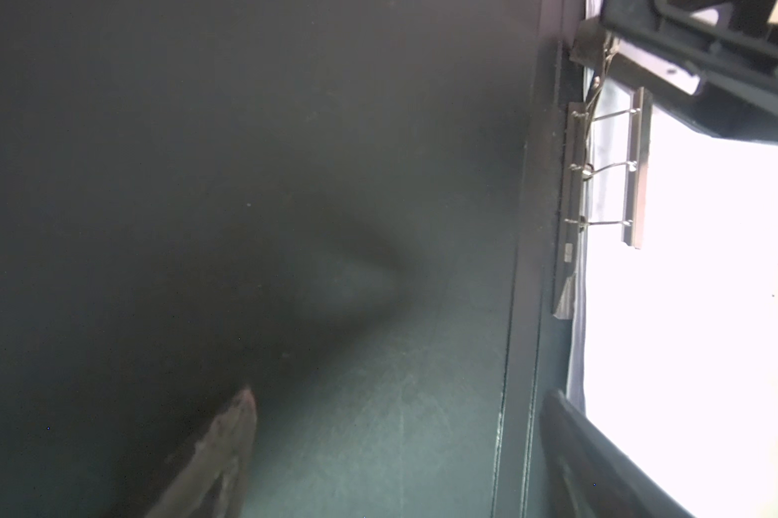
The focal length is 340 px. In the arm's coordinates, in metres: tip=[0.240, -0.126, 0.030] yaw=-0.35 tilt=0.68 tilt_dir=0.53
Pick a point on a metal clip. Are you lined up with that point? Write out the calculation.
Metal clip: at (591, 172)
Where the gripper would land if it went straight down: (363, 383)
Gap right in the image ≈ 0.115 m
Gap up in the image ≈ 0.074 m
Image right, in the arm's axes = (cos(yaw), sin(yaw)) = (cos(-0.35), sin(-0.35)) = (0.939, -0.343)
Image up, in the arm's axes = (-sin(yaw), cos(yaw)) = (0.343, 0.939)
Move = gap right × image right + gap up × image up = 0.115 × (0.939, -0.343) + 0.074 × (0.343, 0.939) = (0.133, 0.030) m
Target = tip + move = (0.240, -0.126) + (0.133, 0.030) = (0.373, -0.096) m
Distance to move = √(0.133² + 0.030²) = 0.136 m
Lined up (within 0.02 m)? 0.136 ≥ 0.02, so no
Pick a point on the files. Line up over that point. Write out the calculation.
Files: at (678, 308)
Where the gripper would land if it went straight down: (363, 383)
Gap right in the image ≈ 0.205 m
Gap up in the image ≈ 0.004 m
Image right, in the arm's axes = (cos(yaw), sin(yaw)) = (cos(-0.35), sin(-0.35)) = (0.939, -0.343)
Image up, in the arm's axes = (-sin(yaw), cos(yaw)) = (0.343, 0.939)
Move = gap right × image right + gap up × image up = 0.205 × (0.939, -0.343) + 0.004 × (0.343, 0.939) = (0.194, -0.067) m
Target = tip + move = (0.240, -0.126) + (0.194, -0.067) = (0.434, -0.193) m
Distance to move = √(0.194² + (-0.067)²) = 0.205 m
Lined up already (within 0.02 m)? 0.205 ≥ 0.02, so no
